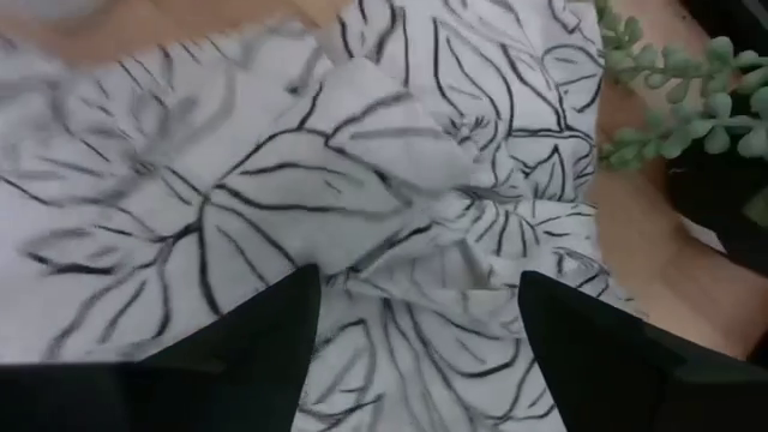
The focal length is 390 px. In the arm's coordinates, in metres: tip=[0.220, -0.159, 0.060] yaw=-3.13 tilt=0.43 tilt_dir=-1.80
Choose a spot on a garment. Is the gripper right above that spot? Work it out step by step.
Garment: at (366, 149)
Spot straight below the gripper: (416, 281)
Gap right in the image ~ -0.016 m
Gap up in the image ~ 0.034 m
Image right, in the arm's axes = (cos(yaw), sin(yaw)) = (cos(-3.13), sin(-3.13)) = (-1.000, -0.012)
Image up, in the arm's axes = (-sin(yaw), cos(yaw)) = (0.012, -1.000)
Move = gap right * image right + gap up * image up = -0.016 * (-1.000, -0.012) + 0.034 * (0.012, -1.000) = (0.016, -0.034) m
Target = tip + move = (0.220, -0.159) + (0.016, -0.034) = (0.236, -0.193) m
Distance to move = sqrt(0.016**2 + (-0.034)**2) = 0.038 m
Lined up (within 0.02 m)? 0.038 >= 0.02, so no
